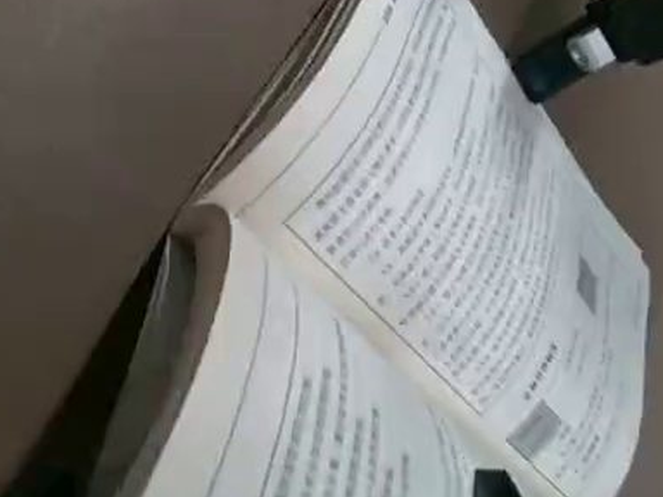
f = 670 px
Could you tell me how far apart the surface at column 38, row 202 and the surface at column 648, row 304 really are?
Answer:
Roughly 0.338 metres in a straight line.
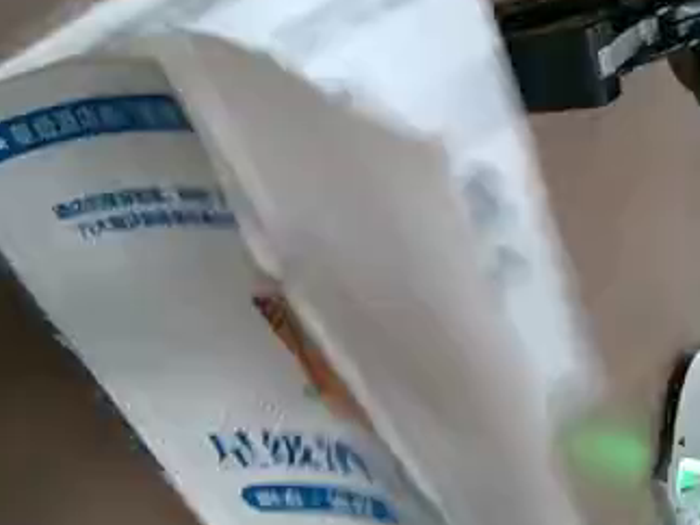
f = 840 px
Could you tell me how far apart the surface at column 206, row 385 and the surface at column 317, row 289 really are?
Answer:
Roughly 0.057 metres in a straight line.
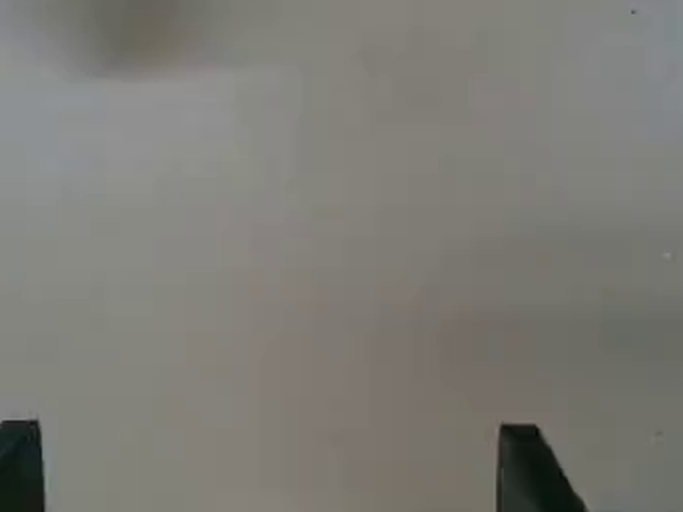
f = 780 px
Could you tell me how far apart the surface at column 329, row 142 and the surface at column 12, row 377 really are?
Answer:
Roughly 0.326 metres in a straight line.
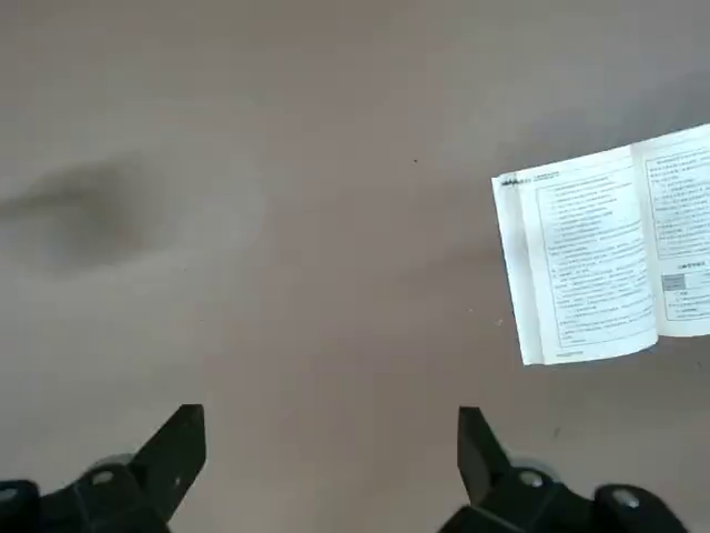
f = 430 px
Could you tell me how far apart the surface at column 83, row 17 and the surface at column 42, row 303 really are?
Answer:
Roughly 0.333 metres in a straight line.
